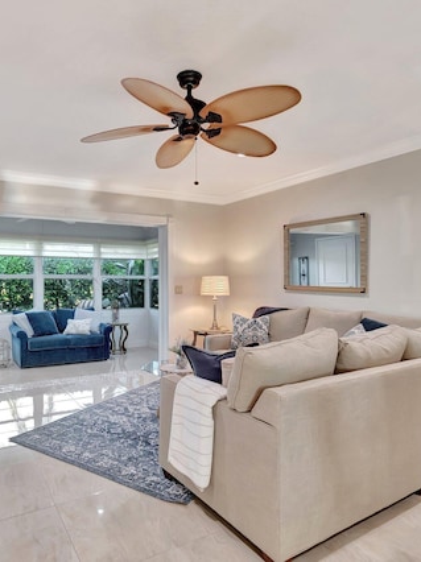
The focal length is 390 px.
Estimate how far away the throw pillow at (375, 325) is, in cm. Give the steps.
Endpoints: (361, 319), (387, 326)
Physical span ≈ 23.9 cm
Span in pixels = √((387 − 361)² + (326 − 319)²) = 27 px
Distance = focal length × physical span ÷ span in pixels = 390 × 23.9 ÷ 27 = 345.2 cm
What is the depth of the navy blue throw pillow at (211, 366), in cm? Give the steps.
Endpoints: (181, 347), (235, 354)
Physical span ≈ 30.5 cm
Span in pixels = √((235 − 181)² + (354 − 347)²) = 54 px
Distance = focal length × physical span ÷ span in pixels = 390 × 30.5 ÷ 54 = 220.3 cm
